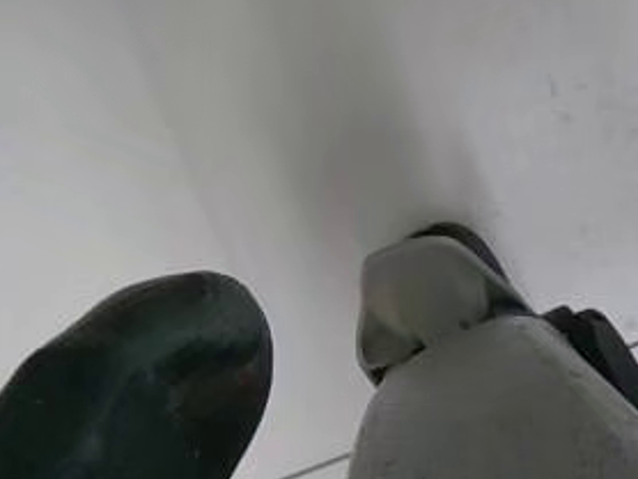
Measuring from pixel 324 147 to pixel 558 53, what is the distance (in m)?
0.161

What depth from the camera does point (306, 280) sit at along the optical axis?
0.620 m

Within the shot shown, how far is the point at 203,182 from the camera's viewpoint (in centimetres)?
62.0

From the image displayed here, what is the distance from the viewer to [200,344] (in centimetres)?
9.0

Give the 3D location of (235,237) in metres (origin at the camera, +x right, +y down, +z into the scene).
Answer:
(-0.051, -0.001, 0.622)

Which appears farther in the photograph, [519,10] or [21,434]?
[519,10]

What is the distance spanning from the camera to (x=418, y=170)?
60.4 centimetres

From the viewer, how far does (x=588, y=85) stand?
58.2cm

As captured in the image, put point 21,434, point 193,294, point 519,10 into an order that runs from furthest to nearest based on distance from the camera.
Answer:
point 519,10 → point 193,294 → point 21,434

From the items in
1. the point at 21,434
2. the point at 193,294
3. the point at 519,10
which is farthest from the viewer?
the point at 519,10

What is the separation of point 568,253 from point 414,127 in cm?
13.0

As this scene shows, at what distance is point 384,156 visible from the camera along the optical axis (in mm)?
605

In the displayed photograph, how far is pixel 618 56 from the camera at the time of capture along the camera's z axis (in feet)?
1.890

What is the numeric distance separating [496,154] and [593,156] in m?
0.063

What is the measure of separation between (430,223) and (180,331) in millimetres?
528

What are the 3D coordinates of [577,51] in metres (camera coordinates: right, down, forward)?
(0.165, -0.120, 0.580)

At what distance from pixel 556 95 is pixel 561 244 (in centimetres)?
9.7

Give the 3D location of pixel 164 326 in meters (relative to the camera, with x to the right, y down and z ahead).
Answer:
(-0.013, 0.008, 0.087)

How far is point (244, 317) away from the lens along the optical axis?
0.099m

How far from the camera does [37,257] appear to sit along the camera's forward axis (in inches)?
25.37

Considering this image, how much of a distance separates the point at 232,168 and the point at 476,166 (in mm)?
156

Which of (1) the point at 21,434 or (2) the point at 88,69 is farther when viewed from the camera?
(2) the point at 88,69
